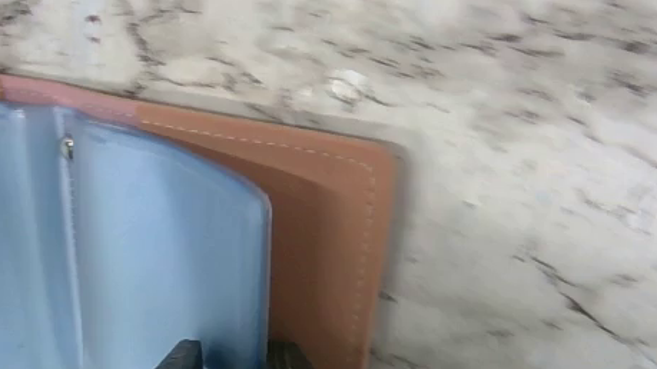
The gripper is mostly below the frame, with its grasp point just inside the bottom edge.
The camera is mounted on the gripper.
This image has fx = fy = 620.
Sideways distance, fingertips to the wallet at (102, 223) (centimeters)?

left: 3.4

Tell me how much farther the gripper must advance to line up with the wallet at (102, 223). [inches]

1.2

